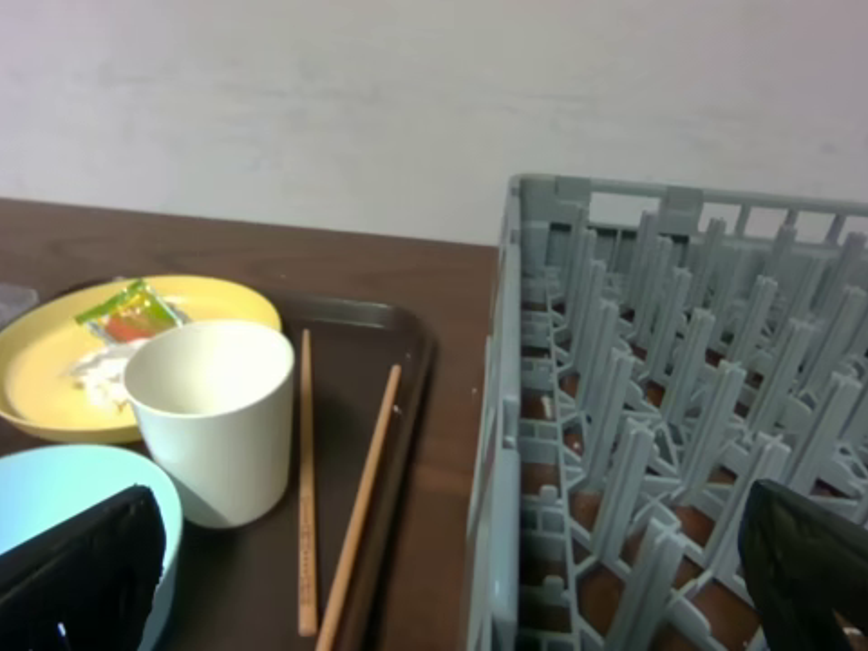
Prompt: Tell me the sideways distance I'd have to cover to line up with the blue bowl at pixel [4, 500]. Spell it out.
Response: One hundred ninety-five millimetres to the left

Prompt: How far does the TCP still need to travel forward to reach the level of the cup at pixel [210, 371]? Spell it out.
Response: One hundred ninety-seven millimetres

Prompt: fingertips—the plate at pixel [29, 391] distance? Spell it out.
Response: Three hundred seventy-seven millimetres

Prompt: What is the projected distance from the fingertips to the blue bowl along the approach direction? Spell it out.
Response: One hundred thirty millimetres

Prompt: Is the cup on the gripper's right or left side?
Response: Left

